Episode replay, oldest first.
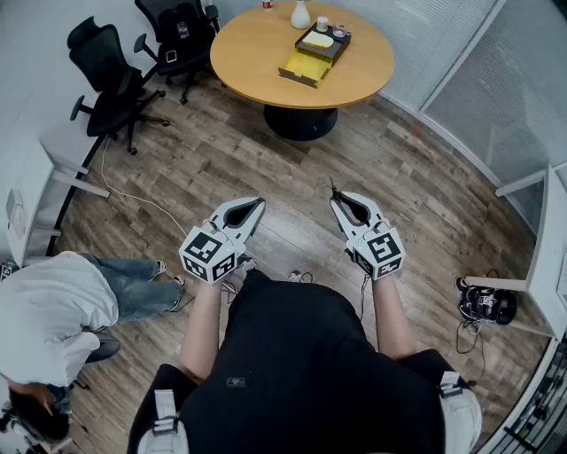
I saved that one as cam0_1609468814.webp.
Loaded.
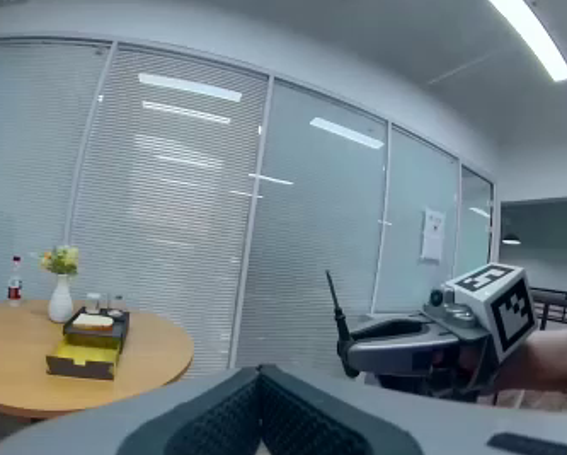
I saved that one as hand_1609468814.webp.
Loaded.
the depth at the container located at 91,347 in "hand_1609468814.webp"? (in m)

Approximately 0.68 m

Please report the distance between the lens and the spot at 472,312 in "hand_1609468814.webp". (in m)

Approximately 0.22 m

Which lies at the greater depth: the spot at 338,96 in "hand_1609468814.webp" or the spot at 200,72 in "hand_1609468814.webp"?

The spot at 338,96 in "hand_1609468814.webp"

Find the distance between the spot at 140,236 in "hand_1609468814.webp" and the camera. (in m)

Approximately 1.38 m

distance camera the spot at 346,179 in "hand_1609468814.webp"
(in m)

Approximately 1.94 m

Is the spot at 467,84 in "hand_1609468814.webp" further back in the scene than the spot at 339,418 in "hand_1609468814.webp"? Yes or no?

Yes

